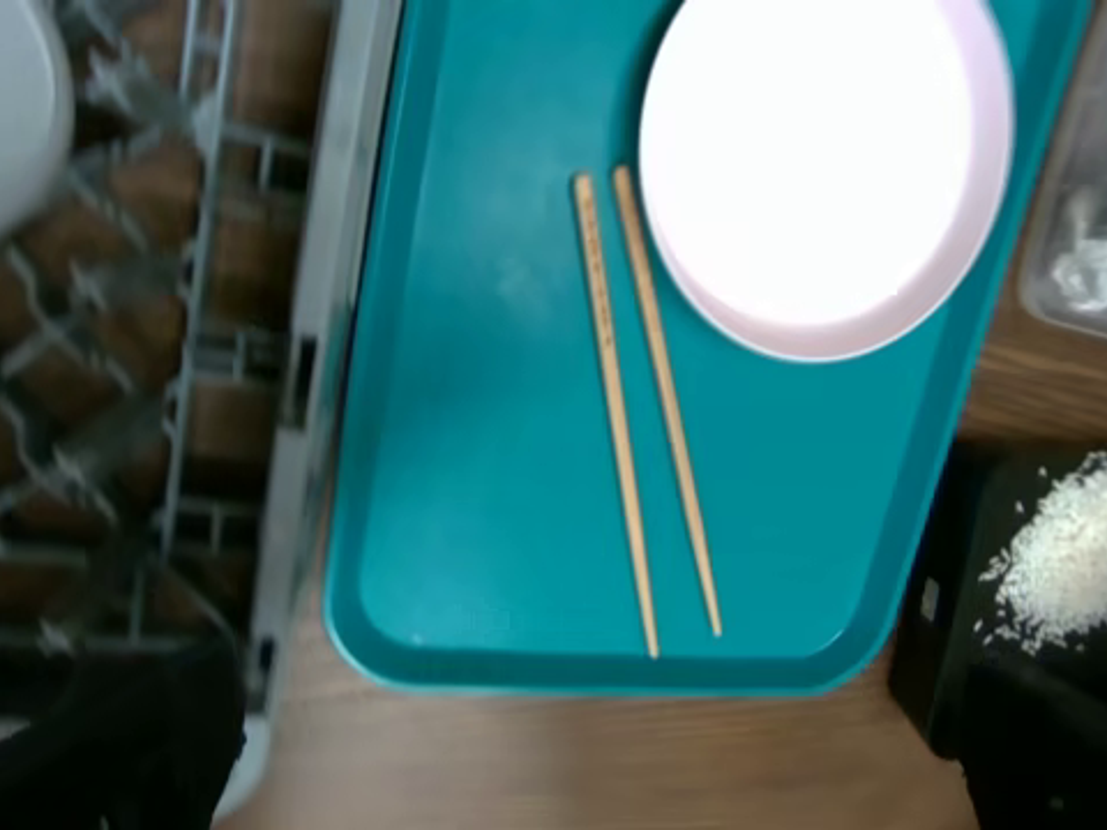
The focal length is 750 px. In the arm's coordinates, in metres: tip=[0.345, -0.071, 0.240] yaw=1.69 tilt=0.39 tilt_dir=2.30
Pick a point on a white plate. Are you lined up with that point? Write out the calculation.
White plate: pixel (824, 141)
Where the gripper would land: (419, 367)
Error right in the image: about 0.181 m
Error up in the image: about 0.097 m
Image right, in the arm's axes = (cos(yaw), sin(yaw)) = (cos(1.69), sin(1.69)) = (-0.119, 0.993)
Image up, in the arm's axes = (-sin(yaw), cos(yaw)) = (-0.993, -0.119)
Move = error right * image right + error up * image up = 0.181 * (-0.119, 0.993) + 0.097 * (-0.993, -0.119) = (-0.118, 0.168) m
Target = tip + move = (0.345, -0.071) + (-0.118, 0.168) = (0.227, 0.097) m
Distance to move = sqrt((-0.118)^2 + 0.168^2) = 0.205 m
Lined up (within 0.02 m)? 0.205 >= 0.02, so no
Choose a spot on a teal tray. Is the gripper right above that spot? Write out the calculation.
Teal tray: pixel (480, 600)
Where the gripper would land: (419, 367)
Error right in the image: about 0.023 m
Error up in the image: about -0.114 m
Image right, in the arm's axes = (cos(yaw), sin(yaw)) = (cos(1.69), sin(1.69)) = (-0.119, 0.993)
Image up, in the arm's axes = (-sin(yaw), cos(yaw)) = (-0.993, -0.119)
Move = error right * image right + error up * image up = 0.023 * (-0.119, 0.993) + (-0.114) * (-0.993, -0.119) = (0.110, 0.036) m
Target = tip + move = (0.345, -0.071) + (0.110, 0.036) = (0.455, -0.035) m
Distance to move = sqrt(0.110^2 + 0.036^2) = 0.116 m
Lined up (within 0.02 m)? 0.116 >= 0.02, so no
